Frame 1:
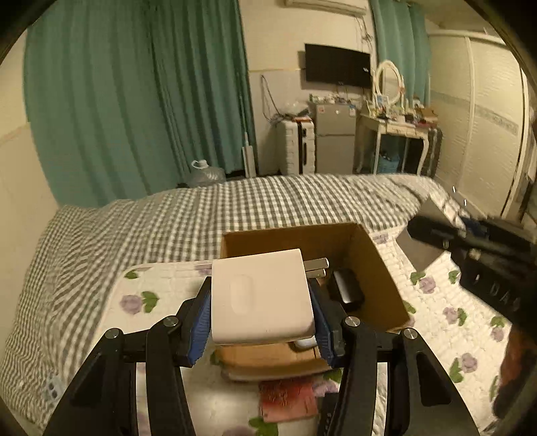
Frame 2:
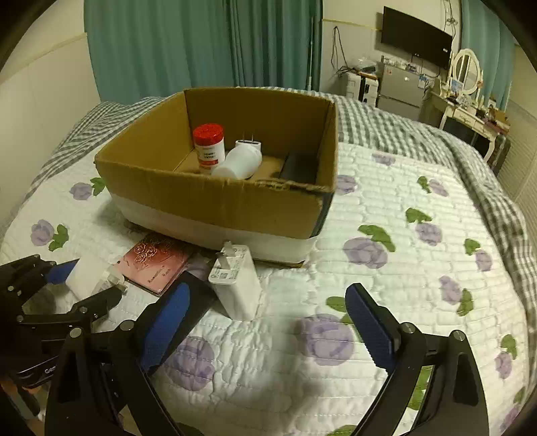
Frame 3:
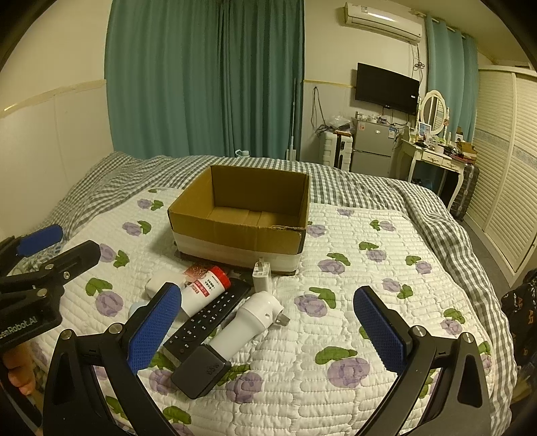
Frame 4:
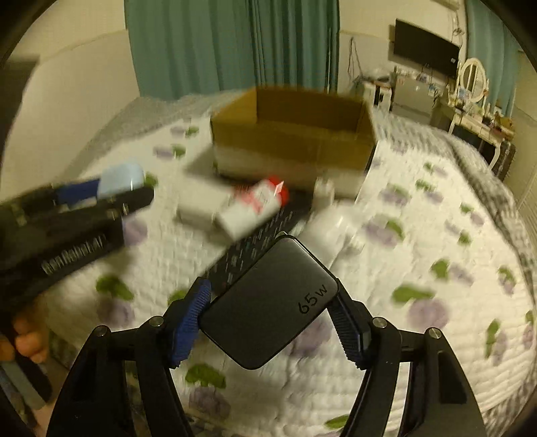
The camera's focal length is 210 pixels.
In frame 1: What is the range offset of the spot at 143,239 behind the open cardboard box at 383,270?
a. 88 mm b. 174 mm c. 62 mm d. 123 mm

b

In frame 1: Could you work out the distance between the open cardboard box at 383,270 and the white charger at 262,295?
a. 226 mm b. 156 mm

a

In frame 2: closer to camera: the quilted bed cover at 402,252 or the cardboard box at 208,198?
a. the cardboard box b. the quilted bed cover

a

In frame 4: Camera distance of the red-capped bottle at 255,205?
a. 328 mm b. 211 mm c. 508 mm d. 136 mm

b

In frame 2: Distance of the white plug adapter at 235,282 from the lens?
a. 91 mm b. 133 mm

b

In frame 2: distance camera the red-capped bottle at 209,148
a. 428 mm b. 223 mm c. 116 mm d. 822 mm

b

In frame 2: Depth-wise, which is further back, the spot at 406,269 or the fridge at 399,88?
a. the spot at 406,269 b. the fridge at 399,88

b

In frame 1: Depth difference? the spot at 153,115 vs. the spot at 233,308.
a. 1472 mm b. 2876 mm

a

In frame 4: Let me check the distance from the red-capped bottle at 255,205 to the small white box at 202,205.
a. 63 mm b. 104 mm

a

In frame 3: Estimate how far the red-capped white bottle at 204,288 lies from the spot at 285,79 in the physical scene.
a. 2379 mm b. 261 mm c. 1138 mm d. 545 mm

a

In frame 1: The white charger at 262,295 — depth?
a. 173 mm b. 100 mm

b

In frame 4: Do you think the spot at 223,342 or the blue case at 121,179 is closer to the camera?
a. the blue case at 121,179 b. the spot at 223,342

b

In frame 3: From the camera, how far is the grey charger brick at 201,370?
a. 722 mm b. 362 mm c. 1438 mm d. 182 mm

d

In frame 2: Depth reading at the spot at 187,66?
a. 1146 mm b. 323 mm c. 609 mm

a

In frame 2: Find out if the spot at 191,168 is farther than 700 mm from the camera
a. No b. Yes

a

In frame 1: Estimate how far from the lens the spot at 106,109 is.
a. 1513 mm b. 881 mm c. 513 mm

b

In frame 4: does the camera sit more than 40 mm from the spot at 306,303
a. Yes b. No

a

